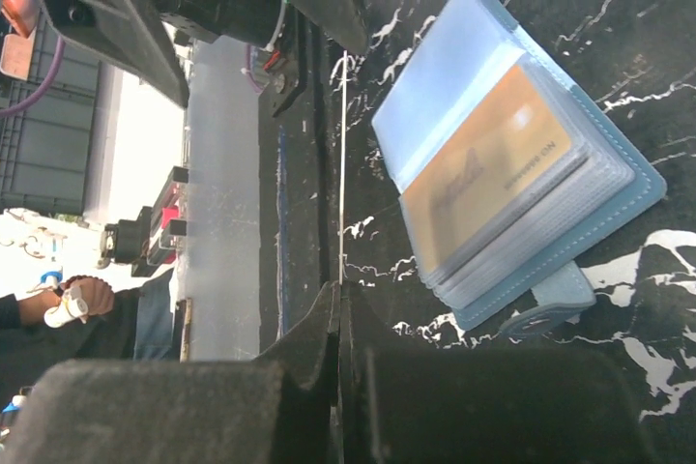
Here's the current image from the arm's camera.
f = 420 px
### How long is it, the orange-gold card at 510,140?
8.5 centimeters

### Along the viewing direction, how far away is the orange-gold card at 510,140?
16.9 centimeters

